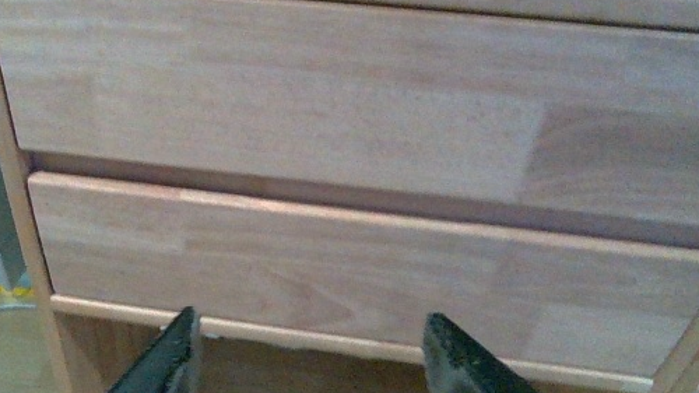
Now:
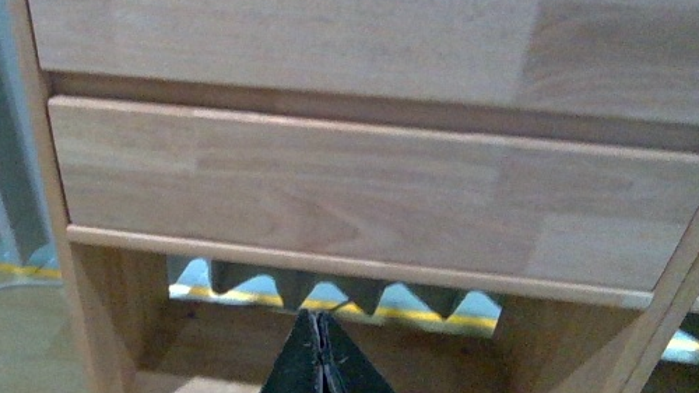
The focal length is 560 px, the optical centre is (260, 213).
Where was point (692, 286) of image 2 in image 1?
[694, 375]
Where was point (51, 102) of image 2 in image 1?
[30, 180]
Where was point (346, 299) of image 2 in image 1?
hidden
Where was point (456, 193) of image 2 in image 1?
[453, 282]
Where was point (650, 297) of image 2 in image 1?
[650, 383]
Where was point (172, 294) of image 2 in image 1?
hidden
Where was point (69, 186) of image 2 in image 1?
[51, 259]
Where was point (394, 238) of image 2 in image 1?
[389, 321]
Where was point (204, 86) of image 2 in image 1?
[192, 170]
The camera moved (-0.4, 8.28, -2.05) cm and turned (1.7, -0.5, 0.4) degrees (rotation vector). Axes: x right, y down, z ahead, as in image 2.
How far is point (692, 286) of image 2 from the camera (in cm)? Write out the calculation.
Same point in image 1: (694, 375)
Lens distortion: small
Without the rotation = (694, 375) rotated by (-1.7, 0.5, -0.4) degrees = (707, 391)
Disparity in y = 391 − 286 = 105 px
Pixels from centre = 391 − 213 = 178 px
Depth = (focal length × move down − pixels from centre × move ahead) ÷ disparity = (560 × 8.28 − 178 × (-2.05)) ÷ 105 = (4636.8 − (-364.9)) ÷ 105 = 5001.7 ÷ 105 = 47.6 cm
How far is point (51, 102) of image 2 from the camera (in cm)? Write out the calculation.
Same point in image 1: (30, 180)
Lens distortion: small
Without the rotation = (30, 180) rotated by (-1.7, 0.5, -0.4) degrees = (36, 198)
Disparity in y = 198 − 102 = 96 px
Pixels from centre = 198 − 213 = -15 px
Depth = (focal length × move down − pixels from centre × move ahead) ÷ disparity = (560 × 8.28 − (-15) × (-2.05)) ÷ 96 = (4636.8 − 30.75) ÷ 96 = 4606.05 ÷ 96 = 48.0 cm
